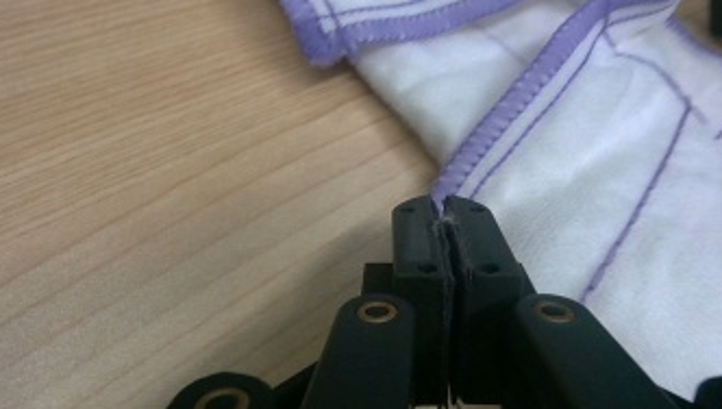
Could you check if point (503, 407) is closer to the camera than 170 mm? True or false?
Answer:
True.
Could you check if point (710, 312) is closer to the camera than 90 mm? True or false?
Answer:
False.
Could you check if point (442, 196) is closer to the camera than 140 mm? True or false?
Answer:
True.
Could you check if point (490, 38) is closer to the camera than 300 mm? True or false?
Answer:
True.
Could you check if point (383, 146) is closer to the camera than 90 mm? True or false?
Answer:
False.
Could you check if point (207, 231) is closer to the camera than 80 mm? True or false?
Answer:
False.
